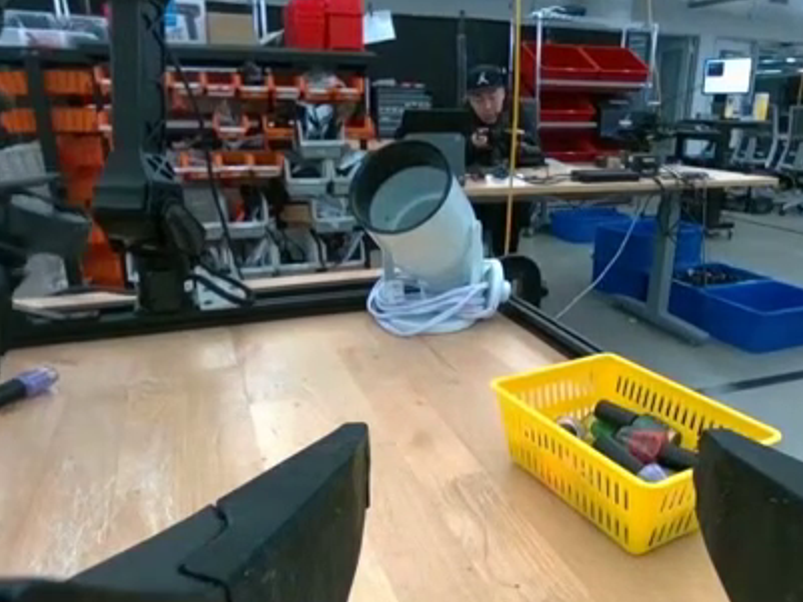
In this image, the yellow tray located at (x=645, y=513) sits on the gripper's right.
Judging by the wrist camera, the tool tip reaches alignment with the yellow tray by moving down.
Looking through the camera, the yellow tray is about 0.342 meters away.
